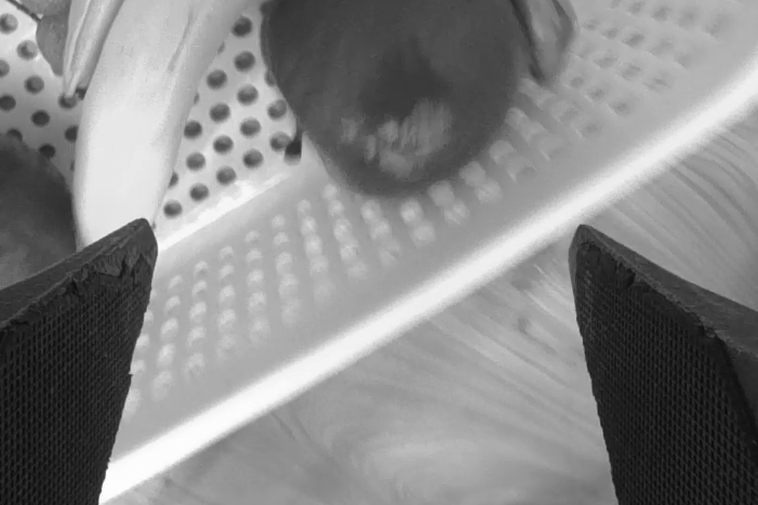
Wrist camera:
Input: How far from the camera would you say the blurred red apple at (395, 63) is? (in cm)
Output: The camera is 18.5 cm from the blurred red apple at (395, 63).
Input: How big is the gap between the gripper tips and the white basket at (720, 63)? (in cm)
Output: About 12.0 cm straight-line.
